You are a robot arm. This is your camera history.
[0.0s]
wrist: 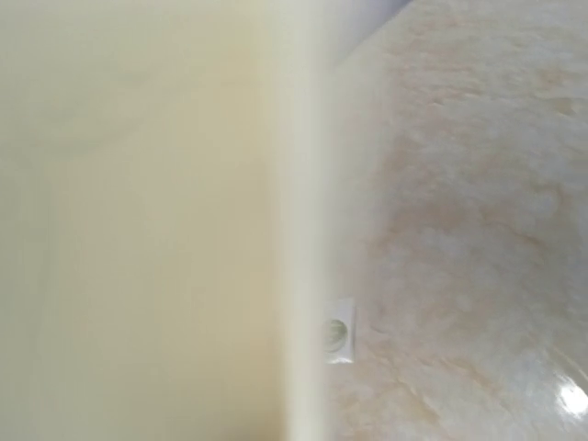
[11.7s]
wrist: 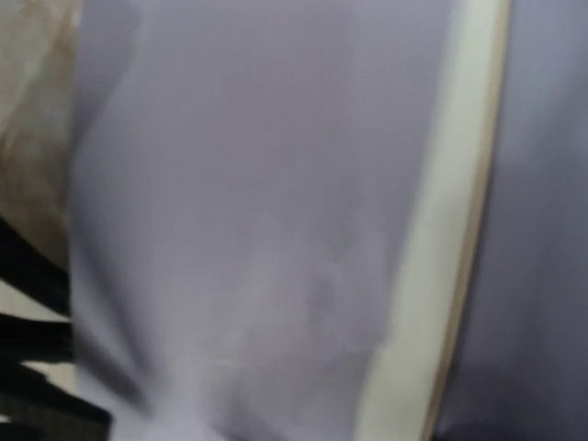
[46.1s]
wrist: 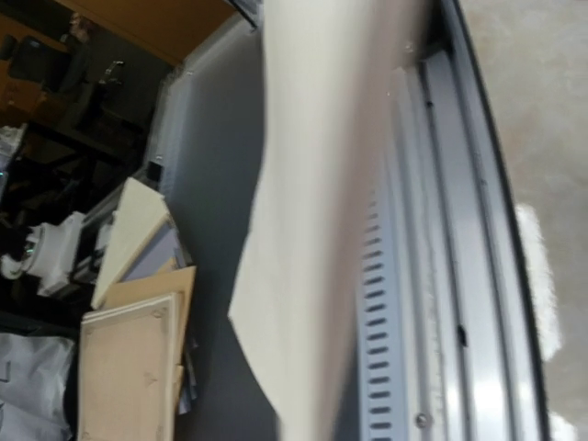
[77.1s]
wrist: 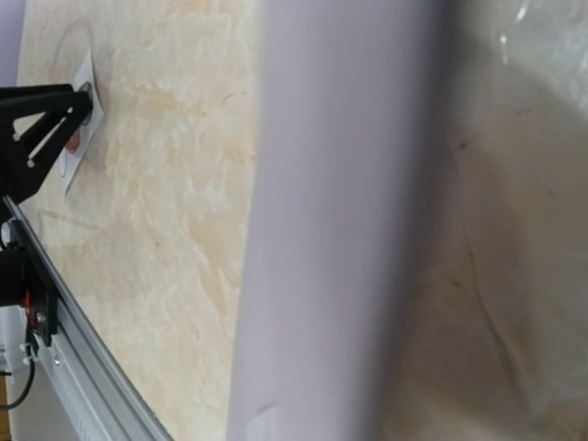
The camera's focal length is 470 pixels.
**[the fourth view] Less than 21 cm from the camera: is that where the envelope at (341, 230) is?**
Yep

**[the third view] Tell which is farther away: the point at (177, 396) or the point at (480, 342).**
point at (177, 396)

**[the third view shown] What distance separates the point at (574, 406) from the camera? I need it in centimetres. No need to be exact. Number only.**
23

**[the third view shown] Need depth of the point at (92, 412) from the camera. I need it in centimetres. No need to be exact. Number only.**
60

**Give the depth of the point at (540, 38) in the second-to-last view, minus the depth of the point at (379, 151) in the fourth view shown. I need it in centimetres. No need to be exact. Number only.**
18

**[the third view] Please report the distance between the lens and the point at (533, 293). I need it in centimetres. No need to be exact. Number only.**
27

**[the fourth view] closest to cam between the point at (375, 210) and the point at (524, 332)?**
point at (524, 332)

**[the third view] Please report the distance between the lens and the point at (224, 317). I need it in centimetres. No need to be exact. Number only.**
49

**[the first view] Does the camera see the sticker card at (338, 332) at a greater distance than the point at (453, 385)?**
Yep

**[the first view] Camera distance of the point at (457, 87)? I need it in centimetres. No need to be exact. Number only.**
54

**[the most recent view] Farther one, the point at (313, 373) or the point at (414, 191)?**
point at (313, 373)

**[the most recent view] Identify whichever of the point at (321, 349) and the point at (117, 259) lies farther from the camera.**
point at (117, 259)

